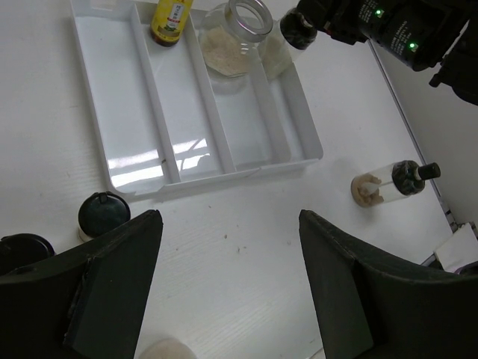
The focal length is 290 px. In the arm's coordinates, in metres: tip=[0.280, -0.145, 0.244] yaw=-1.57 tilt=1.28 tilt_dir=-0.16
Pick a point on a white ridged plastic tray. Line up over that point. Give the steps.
White ridged plastic tray: pixel (178, 129)
Where the gripper would land: (144, 258)
Offset right in the picture ≈ 0.027 m
Offset up in the picture ≈ 0.176 m
Picture right, in the arm's axes = (cos(yaw), sin(yaw)) = (cos(-1.57), sin(-1.57)) = (0.001, -1.000)
Picture up, in the arm's axes = (-sin(yaw), cos(yaw)) = (1.000, 0.001)
Move = offset right · picture right + offset up · picture up = 0.027 · (0.001, -1.000) + 0.176 · (1.000, 0.001) = (0.176, -0.027) m
Target = tip + move = (0.280, -0.145) + (0.176, -0.027) = (0.456, -0.172) m
Distance to move = √(0.176² + (-0.027)²) = 0.178 m
Lined up to begin with (within 0.02 m)? 0.178 ≥ 0.02, so no
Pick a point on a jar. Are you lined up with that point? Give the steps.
Jar: pixel (236, 25)
Where the gripper would land: (144, 258)
Offset right in the picture ≈ 0.066 m
Offset up in the picture ≈ 0.286 m
Picture right, in the arm's axes = (cos(yaw), sin(yaw)) = (cos(-1.57), sin(-1.57)) = (0.001, -1.000)
Picture up, in the arm's axes = (-sin(yaw), cos(yaw)) = (1.000, 0.001)
Move = offset right · picture right + offset up · picture up = 0.066 · (0.001, -1.000) + 0.286 · (1.000, 0.001) = (0.286, -0.066) m
Target = tip + move = (0.280, -0.145) + (0.286, -0.066) = (0.566, -0.211) m
Distance to move = √(0.286² + (-0.066)²) = 0.294 m
Lined up (within 0.02 m)? 0.294 ≥ 0.02, so no
